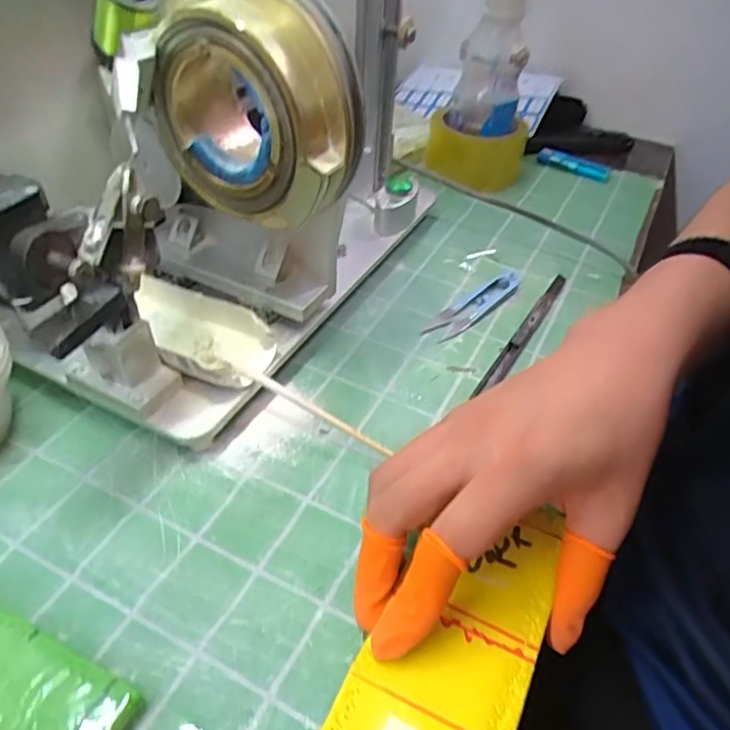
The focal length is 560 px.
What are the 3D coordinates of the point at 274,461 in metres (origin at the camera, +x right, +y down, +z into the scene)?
(-0.053, 0.058, 0.325)

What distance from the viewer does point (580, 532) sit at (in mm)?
242

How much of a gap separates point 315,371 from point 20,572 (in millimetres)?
204

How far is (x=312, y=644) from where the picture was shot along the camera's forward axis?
0.247 meters

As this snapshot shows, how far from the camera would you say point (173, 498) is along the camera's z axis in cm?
30.3

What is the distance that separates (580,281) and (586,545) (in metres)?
0.295

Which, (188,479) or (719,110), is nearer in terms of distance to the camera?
(188,479)

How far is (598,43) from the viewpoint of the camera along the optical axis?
67.5cm

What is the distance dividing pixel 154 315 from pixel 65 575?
173 mm

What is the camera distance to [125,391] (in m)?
0.318

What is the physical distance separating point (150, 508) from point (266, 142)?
0.199 m

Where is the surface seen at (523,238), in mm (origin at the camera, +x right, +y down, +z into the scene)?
(144, -112, 532)

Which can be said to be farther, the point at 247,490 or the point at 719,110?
the point at 719,110

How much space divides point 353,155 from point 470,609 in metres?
0.234

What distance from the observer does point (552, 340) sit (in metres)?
0.428

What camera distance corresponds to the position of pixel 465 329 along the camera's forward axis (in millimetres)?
426

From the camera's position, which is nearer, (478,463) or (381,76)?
(478,463)

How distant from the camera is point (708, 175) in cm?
73.3

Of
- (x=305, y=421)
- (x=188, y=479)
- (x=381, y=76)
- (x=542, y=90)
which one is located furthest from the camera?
(x=542, y=90)

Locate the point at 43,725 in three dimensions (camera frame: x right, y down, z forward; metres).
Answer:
(-0.128, 0.144, 0.209)

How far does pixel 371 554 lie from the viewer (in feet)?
0.790

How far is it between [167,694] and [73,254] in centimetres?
19.1

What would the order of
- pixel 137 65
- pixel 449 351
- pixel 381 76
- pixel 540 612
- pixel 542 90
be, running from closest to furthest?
pixel 540 612, pixel 137 65, pixel 449 351, pixel 381 76, pixel 542 90
